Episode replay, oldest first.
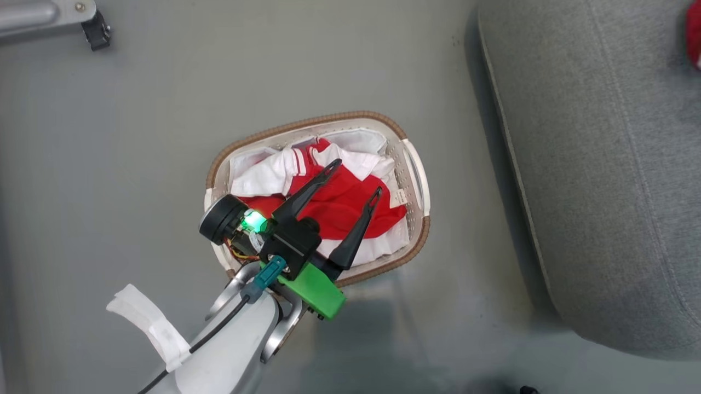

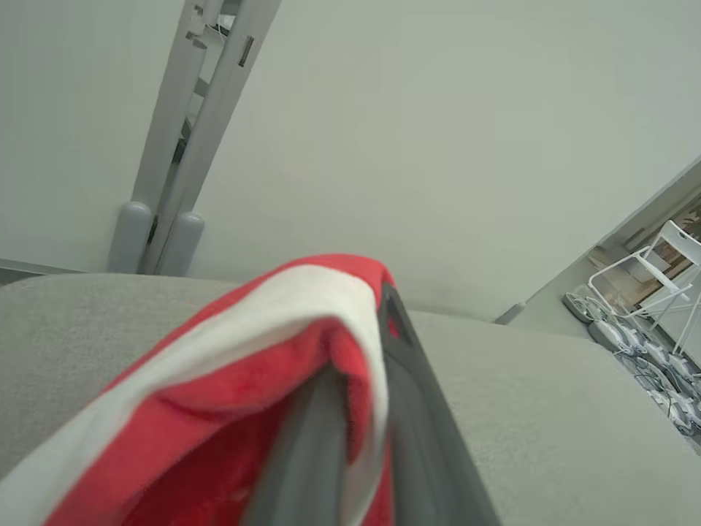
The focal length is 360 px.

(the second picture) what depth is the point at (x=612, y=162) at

~713 mm.

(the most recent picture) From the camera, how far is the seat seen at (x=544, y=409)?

~435 mm.

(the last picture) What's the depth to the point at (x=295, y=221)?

~604 mm.

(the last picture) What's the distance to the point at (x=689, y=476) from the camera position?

~527 mm.

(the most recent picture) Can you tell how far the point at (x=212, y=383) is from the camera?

~74 mm.

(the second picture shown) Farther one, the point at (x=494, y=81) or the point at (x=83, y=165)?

The point at (x=494, y=81).

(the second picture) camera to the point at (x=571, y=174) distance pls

~708 mm.

